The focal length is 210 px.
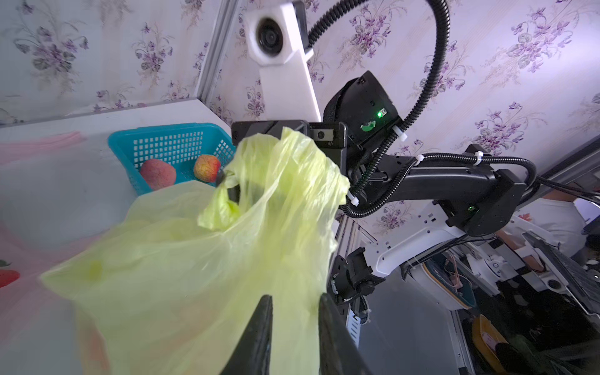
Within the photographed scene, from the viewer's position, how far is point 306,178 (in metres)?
0.118

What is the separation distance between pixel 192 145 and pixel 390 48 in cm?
61.3

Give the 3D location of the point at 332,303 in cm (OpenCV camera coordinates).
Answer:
(1.5, 4.5, 8.5)

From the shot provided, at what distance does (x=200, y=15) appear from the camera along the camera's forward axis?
65.0 centimetres

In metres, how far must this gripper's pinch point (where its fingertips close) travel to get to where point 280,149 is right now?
0.074

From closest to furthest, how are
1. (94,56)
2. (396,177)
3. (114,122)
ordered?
(396,177) < (94,56) < (114,122)

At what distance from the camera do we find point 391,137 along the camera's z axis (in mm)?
230

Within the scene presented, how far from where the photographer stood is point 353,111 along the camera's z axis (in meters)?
0.233

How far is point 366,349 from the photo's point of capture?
52.0 cm

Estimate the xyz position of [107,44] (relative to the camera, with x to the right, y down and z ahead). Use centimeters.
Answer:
(-44.9, -31.3, 49.9)

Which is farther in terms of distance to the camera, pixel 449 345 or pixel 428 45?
pixel 449 345

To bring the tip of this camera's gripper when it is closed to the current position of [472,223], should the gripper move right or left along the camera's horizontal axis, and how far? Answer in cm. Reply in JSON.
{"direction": "right", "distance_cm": 28.6}

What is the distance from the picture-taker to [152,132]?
1.484 feet

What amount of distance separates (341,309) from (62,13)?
84.4 centimetres

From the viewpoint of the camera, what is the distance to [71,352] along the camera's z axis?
279 mm

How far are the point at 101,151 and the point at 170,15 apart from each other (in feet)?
1.288

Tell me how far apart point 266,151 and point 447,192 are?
0.974ft

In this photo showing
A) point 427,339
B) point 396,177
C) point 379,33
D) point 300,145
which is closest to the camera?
point 300,145

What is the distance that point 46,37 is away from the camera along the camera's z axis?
0.407m

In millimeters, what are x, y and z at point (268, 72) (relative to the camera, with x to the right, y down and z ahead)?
(-22, -83, 167)

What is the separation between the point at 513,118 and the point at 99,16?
40.75 inches

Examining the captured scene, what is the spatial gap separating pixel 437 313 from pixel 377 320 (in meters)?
0.349

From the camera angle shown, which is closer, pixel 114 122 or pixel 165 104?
pixel 114 122

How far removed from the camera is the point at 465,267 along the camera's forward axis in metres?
1.094

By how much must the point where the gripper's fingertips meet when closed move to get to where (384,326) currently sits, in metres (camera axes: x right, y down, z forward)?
(0.251, 0.327, 0.503)

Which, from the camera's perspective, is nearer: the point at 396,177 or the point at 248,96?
the point at 396,177

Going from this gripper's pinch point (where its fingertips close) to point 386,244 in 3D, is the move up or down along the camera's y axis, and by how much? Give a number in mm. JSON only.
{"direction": "down", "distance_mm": 72}
